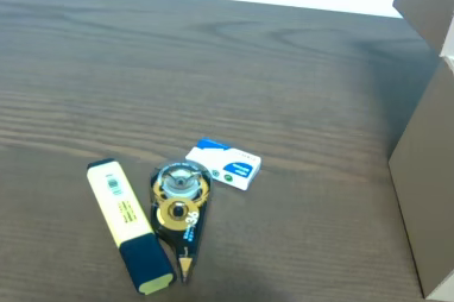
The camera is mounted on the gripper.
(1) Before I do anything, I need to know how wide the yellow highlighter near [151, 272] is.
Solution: 24 mm, roughly.
